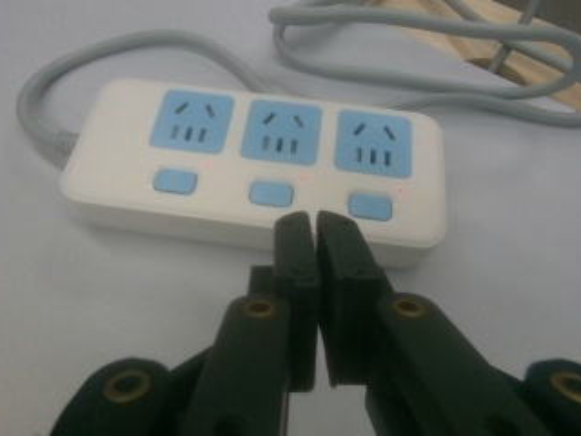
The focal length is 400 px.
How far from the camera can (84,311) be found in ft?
0.563

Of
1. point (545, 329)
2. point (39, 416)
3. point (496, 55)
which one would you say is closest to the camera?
point (39, 416)

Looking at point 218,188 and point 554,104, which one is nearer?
point 218,188

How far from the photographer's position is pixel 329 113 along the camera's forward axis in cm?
18.7

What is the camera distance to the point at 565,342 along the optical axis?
176 mm

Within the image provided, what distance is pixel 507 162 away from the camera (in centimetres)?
21.6

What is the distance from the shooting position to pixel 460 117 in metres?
0.228

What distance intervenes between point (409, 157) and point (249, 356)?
5.57 inches

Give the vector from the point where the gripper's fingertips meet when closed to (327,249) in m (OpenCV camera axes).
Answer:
(0.003, 0.000, -0.027)

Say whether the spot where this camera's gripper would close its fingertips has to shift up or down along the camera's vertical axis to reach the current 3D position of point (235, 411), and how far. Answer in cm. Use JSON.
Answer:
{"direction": "down", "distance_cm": 1.8}

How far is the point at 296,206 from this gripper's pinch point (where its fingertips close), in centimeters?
5.5

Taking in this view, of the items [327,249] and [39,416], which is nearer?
[327,249]

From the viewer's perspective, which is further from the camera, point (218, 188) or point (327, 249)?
point (218, 188)

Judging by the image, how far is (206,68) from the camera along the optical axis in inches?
9.30

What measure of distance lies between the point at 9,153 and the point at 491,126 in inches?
10.44

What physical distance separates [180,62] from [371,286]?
21.1 centimetres

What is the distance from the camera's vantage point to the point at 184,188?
16.7 cm

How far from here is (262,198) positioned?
0.546ft

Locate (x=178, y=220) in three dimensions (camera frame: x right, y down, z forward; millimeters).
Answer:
(-48, 1, 168)

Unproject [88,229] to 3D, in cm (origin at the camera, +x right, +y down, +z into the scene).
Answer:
(-9.9, 0.6, 18.8)

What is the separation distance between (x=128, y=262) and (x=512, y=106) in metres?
0.221

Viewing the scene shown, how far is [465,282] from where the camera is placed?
0.609 feet

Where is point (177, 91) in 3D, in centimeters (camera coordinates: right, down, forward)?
(-5.5, -6.1, 18.9)

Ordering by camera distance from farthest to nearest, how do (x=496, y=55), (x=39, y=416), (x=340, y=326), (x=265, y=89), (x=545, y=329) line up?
(x=496, y=55), (x=265, y=89), (x=545, y=329), (x=39, y=416), (x=340, y=326)

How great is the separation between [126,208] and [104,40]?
0.440 feet

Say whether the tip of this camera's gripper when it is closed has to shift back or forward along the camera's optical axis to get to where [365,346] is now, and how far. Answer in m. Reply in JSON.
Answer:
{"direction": "back", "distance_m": 0.036}
